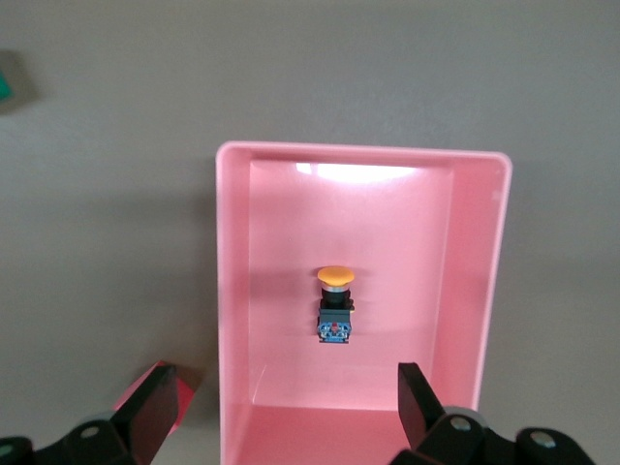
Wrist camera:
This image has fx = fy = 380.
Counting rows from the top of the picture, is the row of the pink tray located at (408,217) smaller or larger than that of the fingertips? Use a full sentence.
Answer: The row number is smaller for the pink tray located at (408,217).
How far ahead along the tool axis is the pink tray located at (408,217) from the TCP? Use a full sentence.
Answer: The axial distance from the jaws to the pink tray located at (408,217) is 25.2 centimeters.
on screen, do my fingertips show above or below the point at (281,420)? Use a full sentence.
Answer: The fingertips appear above the point at (281,420) in the photo.
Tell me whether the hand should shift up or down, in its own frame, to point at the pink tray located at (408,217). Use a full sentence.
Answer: In the end effector's frame, pointing straight at the pink tray located at (408,217) requires the gripper to move up.
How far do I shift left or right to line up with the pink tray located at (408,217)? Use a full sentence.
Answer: To be in line with the pink tray located at (408,217), the fingertips should slide 11.8 centimeters to the right.
